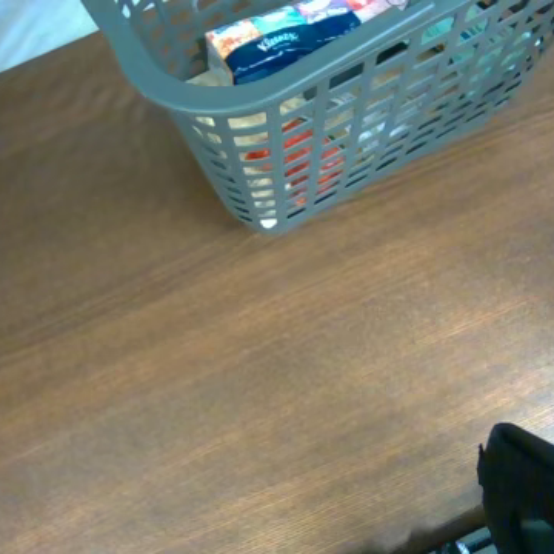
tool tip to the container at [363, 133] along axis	0.358 m
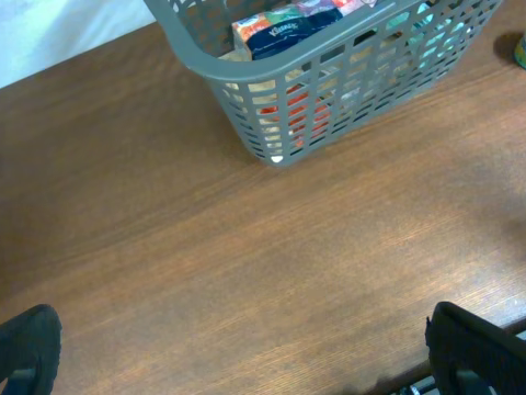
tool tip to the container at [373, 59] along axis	0.326 m
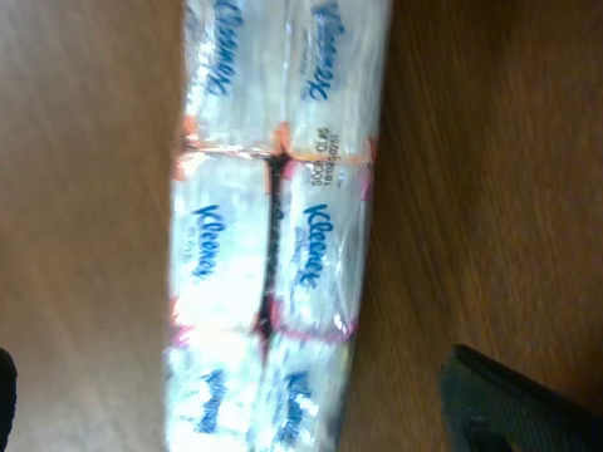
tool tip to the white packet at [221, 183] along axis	0.044 m
